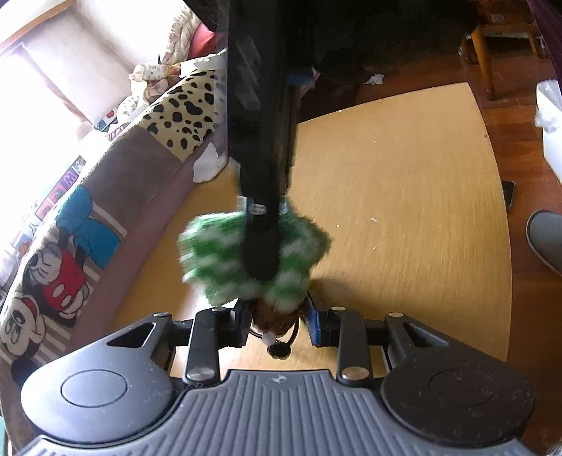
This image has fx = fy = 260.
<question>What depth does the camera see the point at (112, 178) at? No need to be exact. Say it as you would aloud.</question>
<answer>three hundred eighty-nine millimetres</answer>
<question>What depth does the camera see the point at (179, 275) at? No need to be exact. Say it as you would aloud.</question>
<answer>three hundred nineteen millimetres</answer>
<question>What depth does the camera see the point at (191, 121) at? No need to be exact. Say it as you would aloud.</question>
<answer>five hundred three millimetres</answer>
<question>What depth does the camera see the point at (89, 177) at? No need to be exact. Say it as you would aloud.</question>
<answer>three hundred sixty-six millimetres</answer>
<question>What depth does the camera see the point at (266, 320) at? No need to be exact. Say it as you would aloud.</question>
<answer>one hundred thirty-seven millimetres</answer>
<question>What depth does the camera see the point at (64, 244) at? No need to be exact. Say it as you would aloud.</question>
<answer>three hundred nineteen millimetres</answer>
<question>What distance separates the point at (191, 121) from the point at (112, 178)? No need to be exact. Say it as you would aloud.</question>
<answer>two hundred eleven millimetres</answer>
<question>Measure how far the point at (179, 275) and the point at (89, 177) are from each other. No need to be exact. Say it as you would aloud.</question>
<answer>two hundred fifty-eight millimetres</answer>
